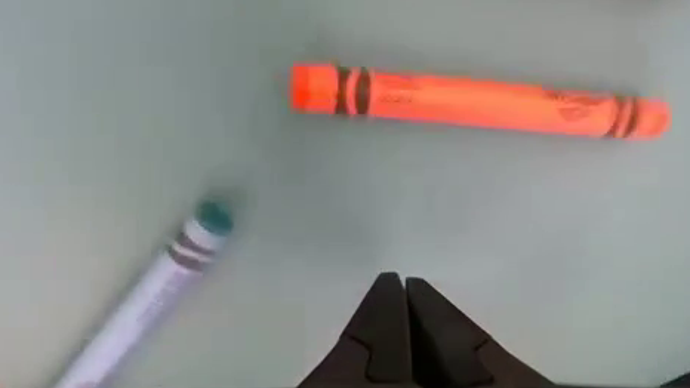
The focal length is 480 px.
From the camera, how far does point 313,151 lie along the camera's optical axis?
0.106m

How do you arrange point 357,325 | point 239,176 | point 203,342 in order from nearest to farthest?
point 357,325, point 239,176, point 203,342

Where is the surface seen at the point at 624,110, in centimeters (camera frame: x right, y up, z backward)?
(6.1, 1.8, -10.3)

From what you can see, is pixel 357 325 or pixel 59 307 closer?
pixel 357 325

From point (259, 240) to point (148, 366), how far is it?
0.050 metres

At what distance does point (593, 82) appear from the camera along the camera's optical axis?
0.107m

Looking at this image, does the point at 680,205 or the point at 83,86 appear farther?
the point at 680,205

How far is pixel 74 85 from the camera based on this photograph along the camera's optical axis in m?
0.092

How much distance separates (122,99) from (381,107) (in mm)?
50

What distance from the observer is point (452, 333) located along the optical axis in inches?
2.91

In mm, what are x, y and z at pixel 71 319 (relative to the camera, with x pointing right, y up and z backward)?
(-67, -31, -117)

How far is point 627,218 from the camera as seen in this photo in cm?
12.9

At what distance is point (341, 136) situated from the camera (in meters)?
0.105

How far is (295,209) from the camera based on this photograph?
0.112m

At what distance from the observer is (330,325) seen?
0.131m

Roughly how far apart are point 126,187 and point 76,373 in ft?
0.172

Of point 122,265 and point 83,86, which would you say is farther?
point 122,265

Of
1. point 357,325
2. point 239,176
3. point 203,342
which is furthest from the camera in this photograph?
point 203,342

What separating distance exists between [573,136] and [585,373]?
0.310 feet

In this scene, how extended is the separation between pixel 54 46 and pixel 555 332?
0.494 feet

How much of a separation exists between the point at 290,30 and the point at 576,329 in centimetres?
12.5

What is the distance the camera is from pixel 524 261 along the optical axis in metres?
0.130

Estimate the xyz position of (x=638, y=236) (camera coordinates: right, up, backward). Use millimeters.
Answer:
(84, -12, -132)
